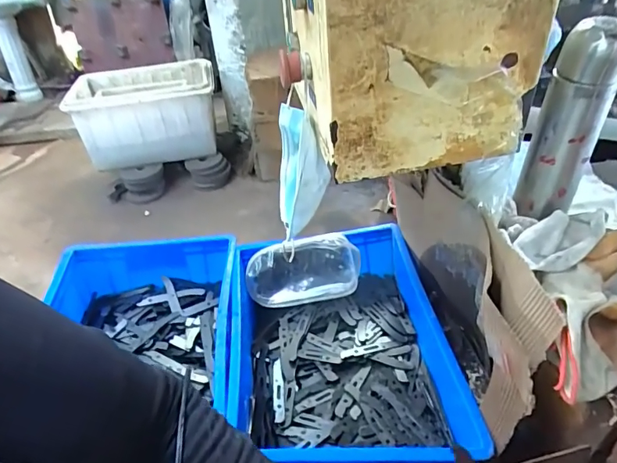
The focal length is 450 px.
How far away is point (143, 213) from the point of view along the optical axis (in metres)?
2.091

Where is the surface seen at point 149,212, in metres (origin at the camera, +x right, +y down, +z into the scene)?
(-0.743, -0.089, 2.095)

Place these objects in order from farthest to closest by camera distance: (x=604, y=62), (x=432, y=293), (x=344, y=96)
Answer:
(x=432, y=293) → (x=604, y=62) → (x=344, y=96)

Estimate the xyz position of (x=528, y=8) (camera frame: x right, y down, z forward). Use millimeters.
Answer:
(182, -184, 371)

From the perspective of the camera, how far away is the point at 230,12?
2.004 m

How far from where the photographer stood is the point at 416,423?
594mm

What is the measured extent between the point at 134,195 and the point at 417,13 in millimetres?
2013

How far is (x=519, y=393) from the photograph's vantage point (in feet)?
1.489

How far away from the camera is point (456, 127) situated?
0.433 m

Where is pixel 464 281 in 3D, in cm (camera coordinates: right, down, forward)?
(21.3, 6.9, 61.4)

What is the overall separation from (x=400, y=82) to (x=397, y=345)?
0.432m

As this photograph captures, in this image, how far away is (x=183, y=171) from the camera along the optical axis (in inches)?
89.07

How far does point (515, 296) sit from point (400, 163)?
0.175m

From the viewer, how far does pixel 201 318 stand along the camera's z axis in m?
0.783

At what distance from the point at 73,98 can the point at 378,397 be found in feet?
6.606

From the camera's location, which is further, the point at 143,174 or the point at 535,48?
the point at 143,174

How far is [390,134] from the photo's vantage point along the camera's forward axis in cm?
42.5

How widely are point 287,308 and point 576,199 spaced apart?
0.474 metres

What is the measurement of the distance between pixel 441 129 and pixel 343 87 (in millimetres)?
112

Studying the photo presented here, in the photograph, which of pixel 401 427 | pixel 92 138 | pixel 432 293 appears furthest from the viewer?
pixel 92 138

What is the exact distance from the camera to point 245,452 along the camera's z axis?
0.958 ft

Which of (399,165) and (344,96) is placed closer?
(344,96)
